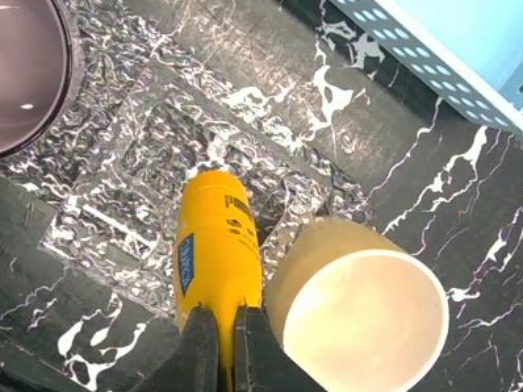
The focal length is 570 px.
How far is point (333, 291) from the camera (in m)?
0.30
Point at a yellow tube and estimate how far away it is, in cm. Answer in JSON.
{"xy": [218, 270], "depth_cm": 16.2}
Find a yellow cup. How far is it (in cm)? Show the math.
Pixel: (354, 297)
Edges: (281, 260), (430, 368)
Apparent size = √((430 - 281)² + (368 - 260)²) = 184 px
Real size ≈ 8.9 cm
Depth = focal length · real size / apparent size = 570 · 8.9 / 184 = 27.6 cm
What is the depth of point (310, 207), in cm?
35.1
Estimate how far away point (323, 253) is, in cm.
26.5
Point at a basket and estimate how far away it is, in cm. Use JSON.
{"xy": [493, 1], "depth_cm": 33.6}
